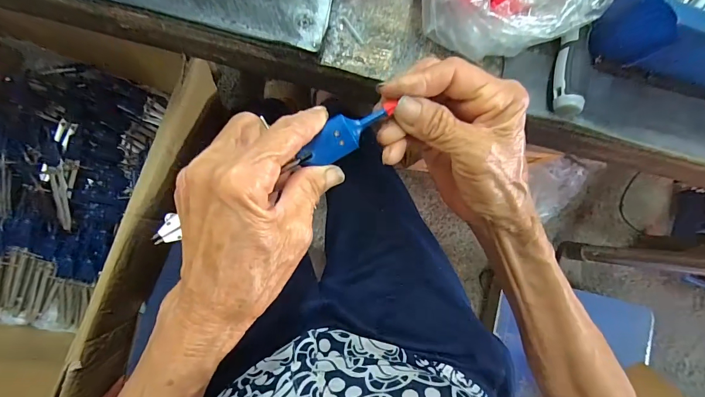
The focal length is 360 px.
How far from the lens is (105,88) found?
0.56 meters

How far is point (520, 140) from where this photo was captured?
20.2cm

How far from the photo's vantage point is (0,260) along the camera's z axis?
0.51 meters

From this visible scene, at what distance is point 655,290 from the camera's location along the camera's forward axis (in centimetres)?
106.9

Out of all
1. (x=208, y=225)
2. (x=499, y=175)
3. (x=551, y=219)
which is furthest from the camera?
(x=551, y=219)

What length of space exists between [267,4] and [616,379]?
35.3cm

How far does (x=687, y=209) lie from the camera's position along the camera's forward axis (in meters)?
1.08

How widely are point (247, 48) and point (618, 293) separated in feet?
4.01

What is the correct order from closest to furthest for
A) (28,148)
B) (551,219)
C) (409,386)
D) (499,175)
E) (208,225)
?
1. (208,225)
2. (499,175)
3. (409,386)
4. (28,148)
5. (551,219)

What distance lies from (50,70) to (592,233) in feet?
4.36

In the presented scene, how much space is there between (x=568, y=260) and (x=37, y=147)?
116.0 centimetres

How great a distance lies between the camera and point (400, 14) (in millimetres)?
278

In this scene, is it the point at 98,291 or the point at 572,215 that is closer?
the point at 98,291

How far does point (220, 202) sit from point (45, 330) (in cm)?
62.9

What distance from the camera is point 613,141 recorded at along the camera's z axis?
295 mm

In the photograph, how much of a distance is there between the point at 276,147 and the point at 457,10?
0.18 meters

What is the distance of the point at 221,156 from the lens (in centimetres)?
16.9

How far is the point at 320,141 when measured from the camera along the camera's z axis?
199 millimetres

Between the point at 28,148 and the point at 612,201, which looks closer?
the point at 28,148

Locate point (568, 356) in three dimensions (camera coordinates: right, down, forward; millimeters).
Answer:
(146, 106, 241)

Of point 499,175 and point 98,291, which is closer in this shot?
point 499,175

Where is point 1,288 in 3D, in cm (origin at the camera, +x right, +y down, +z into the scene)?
(-51.0, 13.1, 51.9)

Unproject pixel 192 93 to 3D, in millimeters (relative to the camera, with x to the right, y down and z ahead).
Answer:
(-181, -119, 406)
